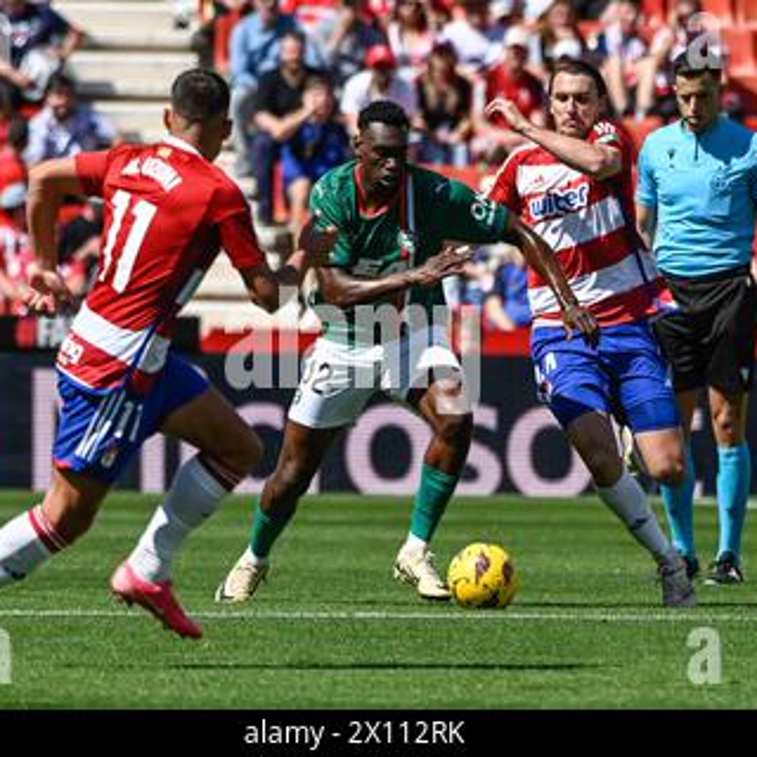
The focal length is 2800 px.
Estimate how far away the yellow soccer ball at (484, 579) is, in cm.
1265.6
